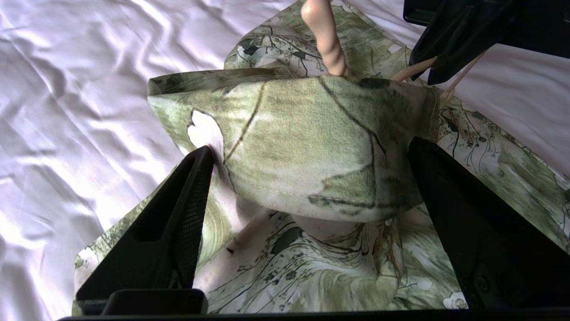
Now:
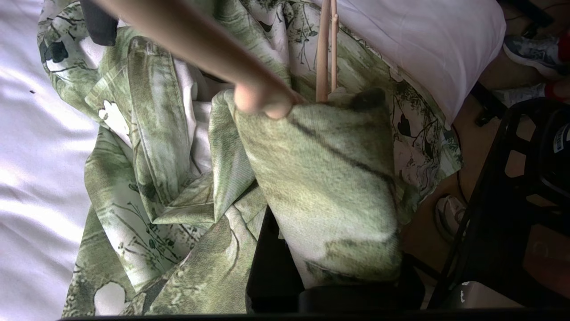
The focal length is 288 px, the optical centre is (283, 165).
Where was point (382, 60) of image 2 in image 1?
[546, 168]
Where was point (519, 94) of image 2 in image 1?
out of view
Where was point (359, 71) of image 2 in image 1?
[525, 177]
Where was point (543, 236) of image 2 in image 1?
out of view
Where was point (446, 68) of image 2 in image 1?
out of view
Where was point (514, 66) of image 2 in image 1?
out of view
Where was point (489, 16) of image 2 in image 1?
out of view
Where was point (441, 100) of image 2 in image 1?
out of view
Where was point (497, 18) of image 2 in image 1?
out of view
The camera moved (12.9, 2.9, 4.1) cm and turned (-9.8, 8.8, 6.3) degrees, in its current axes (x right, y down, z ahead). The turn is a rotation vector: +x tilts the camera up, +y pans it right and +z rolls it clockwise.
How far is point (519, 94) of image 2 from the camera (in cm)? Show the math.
In image 1: out of view, so can't triangulate
Estimated depth: about 103.4 cm
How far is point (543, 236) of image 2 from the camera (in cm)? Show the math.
In image 1: out of view, so can't triangulate
Estimated depth: about 26.8 cm
